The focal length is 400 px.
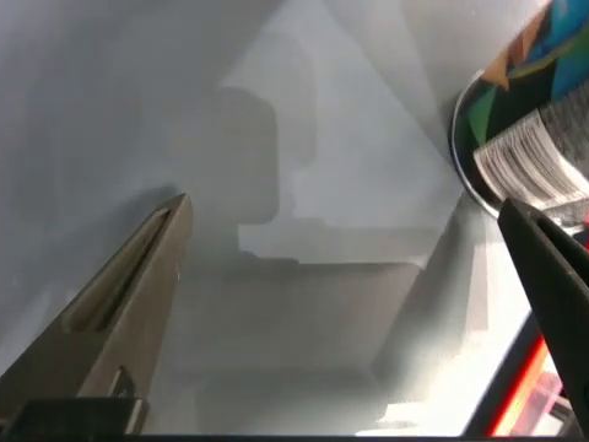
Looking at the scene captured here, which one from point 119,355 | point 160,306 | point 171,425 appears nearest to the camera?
point 119,355

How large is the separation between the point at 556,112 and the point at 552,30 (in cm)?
1.9

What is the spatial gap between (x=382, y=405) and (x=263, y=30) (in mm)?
136

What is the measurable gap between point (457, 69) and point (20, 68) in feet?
0.51

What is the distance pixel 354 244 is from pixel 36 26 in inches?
5.33

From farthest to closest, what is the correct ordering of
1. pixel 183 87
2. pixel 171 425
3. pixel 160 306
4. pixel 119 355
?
pixel 183 87 → pixel 171 425 → pixel 160 306 → pixel 119 355

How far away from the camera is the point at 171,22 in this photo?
0.490 ft

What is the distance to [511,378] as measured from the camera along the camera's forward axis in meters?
0.13

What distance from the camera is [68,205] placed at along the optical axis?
0.453ft

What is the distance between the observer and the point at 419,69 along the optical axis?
5.73 inches

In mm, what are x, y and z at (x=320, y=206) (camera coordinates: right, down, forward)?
(9, -4, 137)

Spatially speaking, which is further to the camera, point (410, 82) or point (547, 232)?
point (410, 82)

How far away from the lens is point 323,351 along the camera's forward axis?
0.420 ft

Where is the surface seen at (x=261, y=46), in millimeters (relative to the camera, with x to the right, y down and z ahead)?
(-11, -63, 148)

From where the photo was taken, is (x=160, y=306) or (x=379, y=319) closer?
(x=160, y=306)

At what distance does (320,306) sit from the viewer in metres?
0.13

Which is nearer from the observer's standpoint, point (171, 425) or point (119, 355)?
point (119, 355)

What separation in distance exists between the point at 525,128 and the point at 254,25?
0.10 meters

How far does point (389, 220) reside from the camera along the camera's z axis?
0.445ft

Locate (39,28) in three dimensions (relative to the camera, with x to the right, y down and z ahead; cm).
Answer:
(-8.9, -6.8, 14.9)

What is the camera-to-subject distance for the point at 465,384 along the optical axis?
12.7cm

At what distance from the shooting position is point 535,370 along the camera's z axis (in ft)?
0.43

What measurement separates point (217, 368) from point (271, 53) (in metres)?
0.11
